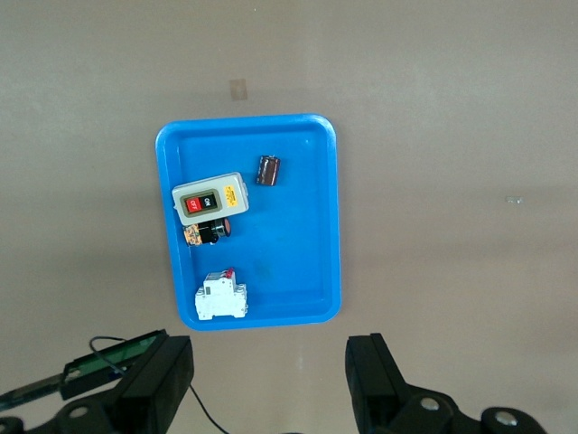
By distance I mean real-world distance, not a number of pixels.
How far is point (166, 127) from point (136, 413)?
1.466ft

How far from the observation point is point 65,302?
0.581 metres

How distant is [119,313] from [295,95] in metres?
0.460

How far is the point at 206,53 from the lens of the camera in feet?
1.662

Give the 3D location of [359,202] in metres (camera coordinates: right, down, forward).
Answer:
(0.110, -0.030, 0.565)

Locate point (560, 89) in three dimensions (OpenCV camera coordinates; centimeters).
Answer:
(41.6, -20.3, 53.8)

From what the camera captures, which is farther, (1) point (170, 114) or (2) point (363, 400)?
(1) point (170, 114)

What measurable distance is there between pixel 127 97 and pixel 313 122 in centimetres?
27.8

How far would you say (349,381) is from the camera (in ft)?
0.436

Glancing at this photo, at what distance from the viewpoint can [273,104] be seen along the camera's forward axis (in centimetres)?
52.6

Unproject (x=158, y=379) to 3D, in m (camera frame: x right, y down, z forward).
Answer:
(-0.049, 0.058, 0.128)

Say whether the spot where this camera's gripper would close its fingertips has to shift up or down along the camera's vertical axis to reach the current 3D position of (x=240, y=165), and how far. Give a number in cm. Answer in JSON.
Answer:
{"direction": "up", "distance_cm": 14.9}

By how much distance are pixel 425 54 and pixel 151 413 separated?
0.566 meters

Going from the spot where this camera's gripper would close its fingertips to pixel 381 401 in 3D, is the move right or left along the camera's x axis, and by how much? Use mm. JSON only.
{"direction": "right", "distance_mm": 39}

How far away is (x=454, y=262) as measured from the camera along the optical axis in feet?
1.951

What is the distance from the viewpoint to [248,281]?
23.06 inches

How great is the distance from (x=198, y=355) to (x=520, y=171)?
625 millimetres

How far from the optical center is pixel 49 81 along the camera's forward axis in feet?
1.659

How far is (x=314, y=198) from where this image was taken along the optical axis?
55.8 centimetres

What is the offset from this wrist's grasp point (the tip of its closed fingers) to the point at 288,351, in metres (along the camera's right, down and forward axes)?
(0.005, 0.168, 0.455)

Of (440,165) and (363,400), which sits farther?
(440,165)

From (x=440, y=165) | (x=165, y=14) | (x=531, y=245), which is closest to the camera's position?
(x=165, y=14)

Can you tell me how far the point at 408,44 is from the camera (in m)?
0.515

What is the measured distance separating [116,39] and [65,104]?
0.123 metres

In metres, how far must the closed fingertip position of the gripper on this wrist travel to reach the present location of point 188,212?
0.371

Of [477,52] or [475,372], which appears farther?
[475,372]

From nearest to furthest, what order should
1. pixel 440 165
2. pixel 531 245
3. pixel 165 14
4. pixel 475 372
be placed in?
pixel 165 14 < pixel 440 165 < pixel 531 245 < pixel 475 372
